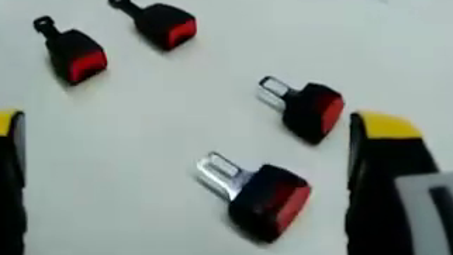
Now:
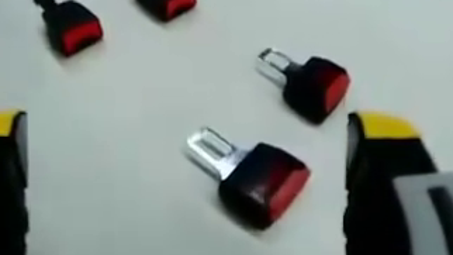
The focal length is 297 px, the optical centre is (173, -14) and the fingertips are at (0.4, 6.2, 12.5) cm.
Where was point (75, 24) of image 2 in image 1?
[80, 54]
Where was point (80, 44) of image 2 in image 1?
[86, 73]
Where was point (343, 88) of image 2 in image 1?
[339, 111]
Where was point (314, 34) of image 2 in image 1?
[309, 60]
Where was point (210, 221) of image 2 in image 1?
[218, 238]
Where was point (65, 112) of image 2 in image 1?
[73, 139]
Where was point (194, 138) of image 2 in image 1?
[203, 162]
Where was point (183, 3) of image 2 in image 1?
[184, 33]
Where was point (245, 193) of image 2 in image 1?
[253, 210]
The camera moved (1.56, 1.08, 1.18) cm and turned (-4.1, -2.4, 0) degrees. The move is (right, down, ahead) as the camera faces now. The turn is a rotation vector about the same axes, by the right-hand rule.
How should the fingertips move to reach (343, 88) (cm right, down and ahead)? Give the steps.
Same point in image 1: (339, 111)
Lens distortion: too large to triangulate
Estimated depth: about 21.1 cm
Right of the camera: about 14.4 cm
Down from the camera: about 8.6 cm
From the fingertips = (right, down, depth) - fingertips = (14.4, 8.6, 21.1) - (0.4, 6.2, 12.5) = (14.0, 2.4, 8.6) cm
Would the fingertips close on that exact spot? no
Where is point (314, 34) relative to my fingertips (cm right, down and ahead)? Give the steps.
Same point in image 1: (309, 60)
Lens distortion: too large to triangulate
Estimated depth: about 30.5 cm
Right of the camera: about 15.8 cm
Down from the camera: about 5.4 cm
From the fingertips = (right, down, depth) - fingertips = (15.8, 5.4, 30.5) - (0.4, 6.2, 12.5) = (15.4, -0.8, 18.0) cm
Would the fingertips close on that exact spot? no
